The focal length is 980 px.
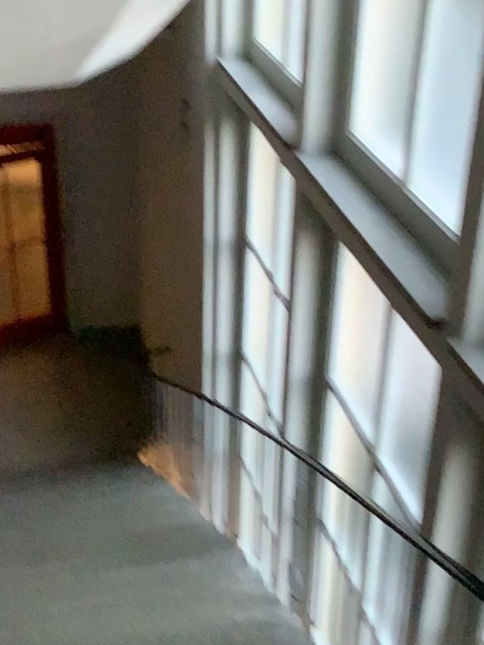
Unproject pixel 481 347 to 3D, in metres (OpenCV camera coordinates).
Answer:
(0.72, 0.07, 3.03)

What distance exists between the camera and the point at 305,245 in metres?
4.83

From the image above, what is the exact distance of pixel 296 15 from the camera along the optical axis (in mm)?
4229

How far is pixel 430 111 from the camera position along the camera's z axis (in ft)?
11.9

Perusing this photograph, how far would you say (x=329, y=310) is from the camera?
16.0ft

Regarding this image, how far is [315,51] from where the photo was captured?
13.9 feet

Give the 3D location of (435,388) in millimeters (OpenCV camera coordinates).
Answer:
(645, 217, 3358)

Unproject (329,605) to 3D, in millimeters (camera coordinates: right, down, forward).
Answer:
(382, 1251, 4485)

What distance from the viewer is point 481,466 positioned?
3.22m

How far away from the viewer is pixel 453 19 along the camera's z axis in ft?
10.9

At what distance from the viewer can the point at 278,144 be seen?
480cm

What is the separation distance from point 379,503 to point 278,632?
2.45 ft

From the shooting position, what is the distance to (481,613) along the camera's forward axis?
2857 millimetres
